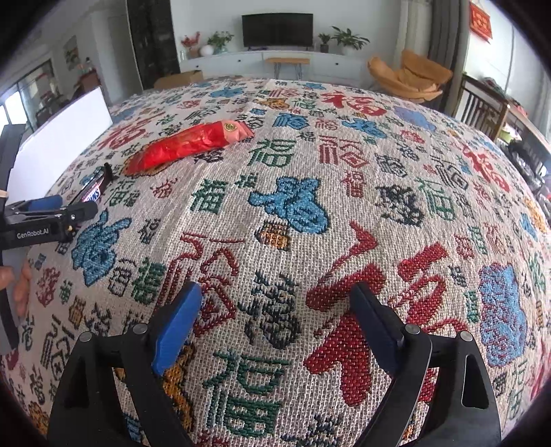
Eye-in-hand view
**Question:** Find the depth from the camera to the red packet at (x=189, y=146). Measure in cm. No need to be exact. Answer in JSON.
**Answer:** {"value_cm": 19}

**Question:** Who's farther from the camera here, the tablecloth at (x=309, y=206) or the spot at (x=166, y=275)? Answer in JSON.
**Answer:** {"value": "tablecloth at (x=309, y=206)"}

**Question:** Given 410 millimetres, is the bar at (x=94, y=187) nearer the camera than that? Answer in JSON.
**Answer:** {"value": true}

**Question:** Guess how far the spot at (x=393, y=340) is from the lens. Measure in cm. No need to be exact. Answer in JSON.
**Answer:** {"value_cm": 6}

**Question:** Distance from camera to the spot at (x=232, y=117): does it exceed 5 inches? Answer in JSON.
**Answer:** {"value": true}

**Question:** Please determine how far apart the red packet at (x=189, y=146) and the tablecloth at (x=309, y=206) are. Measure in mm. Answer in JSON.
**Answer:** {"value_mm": 132}

